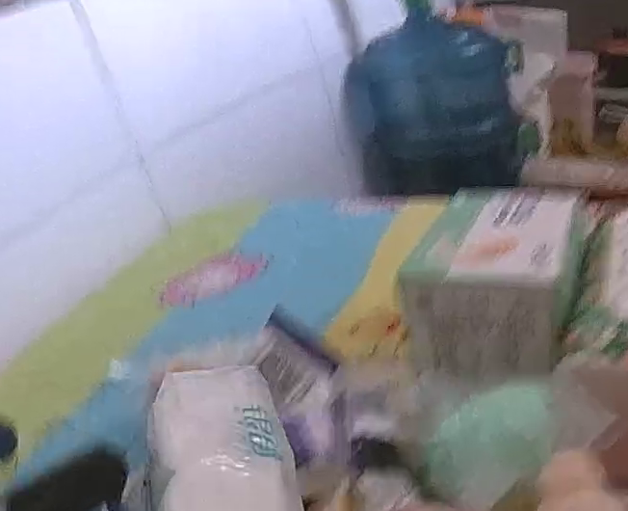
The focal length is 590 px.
1. For this image, is point (226,319) less than 0.7 metres away from the camera?
Yes
2. Let me know the depth of point (118,171). A rough figure will do. Answer in a sentence.
I'd say 0.55 metres.
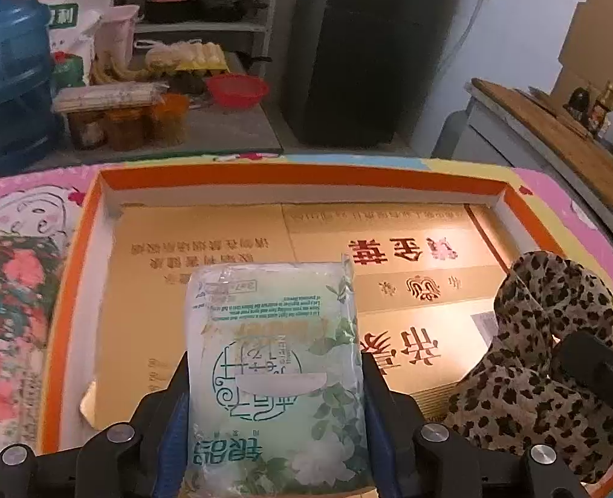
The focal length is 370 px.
3. For this image, is point (353,210) less than 0.1 metres away from the camera?
No
4. Let me know the depth of point (240,100). A rough figure will do. Answer in a sentence.
I'd say 0.97 metres.
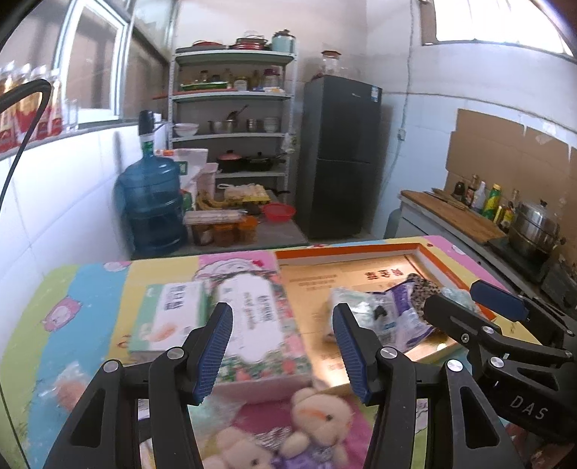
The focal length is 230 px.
5. For this image, is point (435,167) less than 0.7 metres away from the camera?
No
6. Let me know the depth of point (408,69). A rough figure will do. Answer in a sentence.
I'd say 1.45 metres.
